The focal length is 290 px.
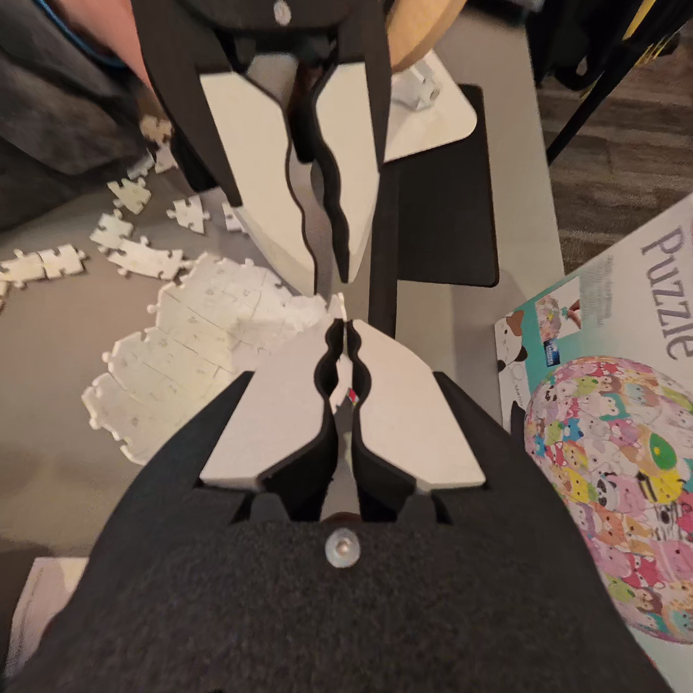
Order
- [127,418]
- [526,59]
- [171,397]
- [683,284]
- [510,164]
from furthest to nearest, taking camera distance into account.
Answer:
1. [526,59]
2. [510,164]
3. [171,397]
4. [127,418]
5. [683,284]

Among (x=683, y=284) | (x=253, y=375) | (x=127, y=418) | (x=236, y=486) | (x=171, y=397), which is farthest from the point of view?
(x=171, y=397)

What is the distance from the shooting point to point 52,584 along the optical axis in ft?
0.615

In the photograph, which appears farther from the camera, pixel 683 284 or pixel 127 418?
pixel 127 418

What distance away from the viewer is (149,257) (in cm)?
25.1

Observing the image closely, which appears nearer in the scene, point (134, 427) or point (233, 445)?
point (233, 445)

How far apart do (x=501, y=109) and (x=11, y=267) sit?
0.500m

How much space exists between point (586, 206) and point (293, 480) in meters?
1.549

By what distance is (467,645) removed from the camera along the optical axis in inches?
1.56

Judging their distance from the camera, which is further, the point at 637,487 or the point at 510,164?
the point at 510,164

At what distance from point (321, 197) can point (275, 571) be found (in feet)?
0.605

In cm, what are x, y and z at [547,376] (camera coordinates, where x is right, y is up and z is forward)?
(12.8, -1.9, 18.5)

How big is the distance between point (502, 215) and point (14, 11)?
1.193 feet

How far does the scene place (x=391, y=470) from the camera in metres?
0.066

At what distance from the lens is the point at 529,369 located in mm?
203

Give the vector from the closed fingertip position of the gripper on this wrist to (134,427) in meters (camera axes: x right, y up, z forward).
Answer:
(-0.112, -0.053, 0.011)

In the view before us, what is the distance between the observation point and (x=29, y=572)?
18.9 cm

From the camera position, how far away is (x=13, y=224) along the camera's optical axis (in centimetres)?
25.0

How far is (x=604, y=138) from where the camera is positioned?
1240mm

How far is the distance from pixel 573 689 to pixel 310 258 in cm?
14.1

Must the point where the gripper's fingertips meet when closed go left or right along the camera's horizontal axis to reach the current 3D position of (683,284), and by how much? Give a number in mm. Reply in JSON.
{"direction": "right", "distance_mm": 133}

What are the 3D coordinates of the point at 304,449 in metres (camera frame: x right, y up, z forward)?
(-0.010, -0.025, 0.069)

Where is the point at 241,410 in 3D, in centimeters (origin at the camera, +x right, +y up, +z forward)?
(-2.9, -1.7, 7.9)

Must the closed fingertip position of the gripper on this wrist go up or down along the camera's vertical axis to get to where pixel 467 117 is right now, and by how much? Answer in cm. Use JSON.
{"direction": "up", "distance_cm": 23.7}

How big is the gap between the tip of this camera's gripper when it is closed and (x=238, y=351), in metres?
0.105

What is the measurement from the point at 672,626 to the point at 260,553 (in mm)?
167

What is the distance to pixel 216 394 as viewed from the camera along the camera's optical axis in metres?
0.209
